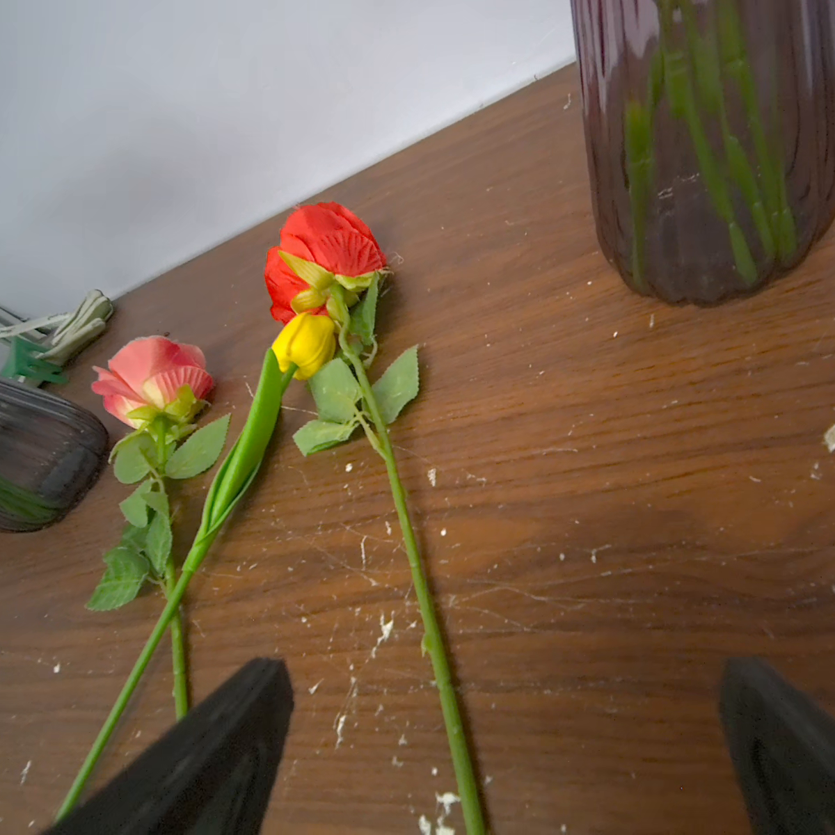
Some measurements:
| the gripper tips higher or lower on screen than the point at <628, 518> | lower |
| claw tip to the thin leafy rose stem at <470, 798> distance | 92 mm |
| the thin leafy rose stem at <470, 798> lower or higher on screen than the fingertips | lower |
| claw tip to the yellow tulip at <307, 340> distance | 265 mm |
